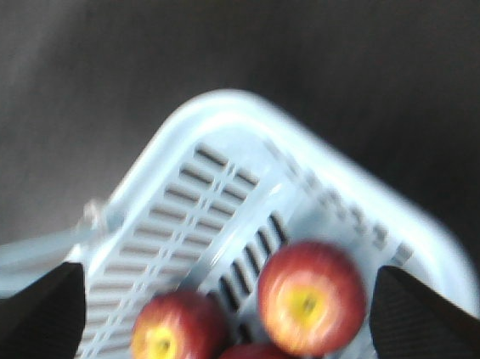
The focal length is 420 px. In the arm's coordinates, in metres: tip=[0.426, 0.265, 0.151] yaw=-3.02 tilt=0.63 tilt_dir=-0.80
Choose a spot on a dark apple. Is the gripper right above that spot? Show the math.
Dark apple: pixel (311, 292)
Going straight down, the gripper lands at: (338, 265)
Offset right in the image ≈ -0.018 m
Offset up in the image ≈ -0.019 m
Image right, in the arm's axes = (cos(yaw), sin(yaw)) = (cos(-3.02), sin(-3.02)) = (-0.993, -0.121)
Image up, in the arm's axes = (-sin(yaw), cos(yaw)) = (0.121, -0.993)
Move = offset right · image right + offset up · image up = -0.018 · (-0.993, -0.121) + (-0.019) · (0.121, -0.993) = (0.016, 0.021) m
Target = tip + move = (0.426, 0.265) + (0.016, 0.021) = (0.442, 0.286) m
Length of the move = √(0.016² + 0.021²) = 0.026 m
Lined up (within 0.02 m)? 0.026 ≥ 0.02, so no
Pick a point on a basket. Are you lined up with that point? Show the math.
Basket: pixel (231, 182)
Going straight down, the gripper lands at: (338, 265)
Offset right in the image ≈ -0.074 m
Offset up in the image ≈ 0.057 m
Image right, in the arm's axes = (cos(yaw), sin(yaw)) = (cos(-3.02), sin(-3.02)) = (-0.993, -0.121)
Image up, in the arm's axes = (-sin(yaw), cos(yaw)) = (0.121, -0.993)
Move = offset right · image right + offset up · image up = -0.074 · (-0.993, -0.121) + 0.057 · (0.121, -0.993) = (0.080, -0.048) m
Target = tip + move = (0.426, 0.265) + (0.080, -0.048) = (0.506, 0.217) m
Length of the move = √(0.080² + (-0.048)²) = 0.093 m
Lined up (within 0.02 m)? 0.093 ≥ 0.02, so no
